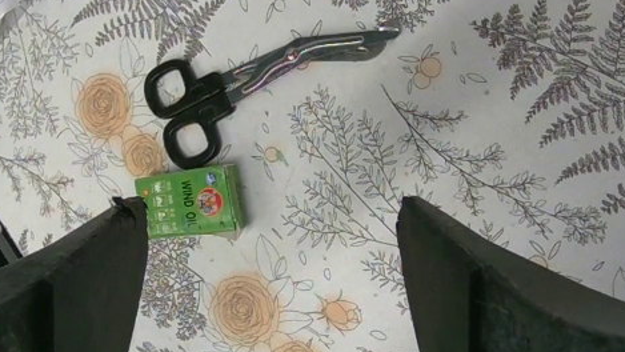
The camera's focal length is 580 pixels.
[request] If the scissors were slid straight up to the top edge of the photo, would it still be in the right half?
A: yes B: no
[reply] B
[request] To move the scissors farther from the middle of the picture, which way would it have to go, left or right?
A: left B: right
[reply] A
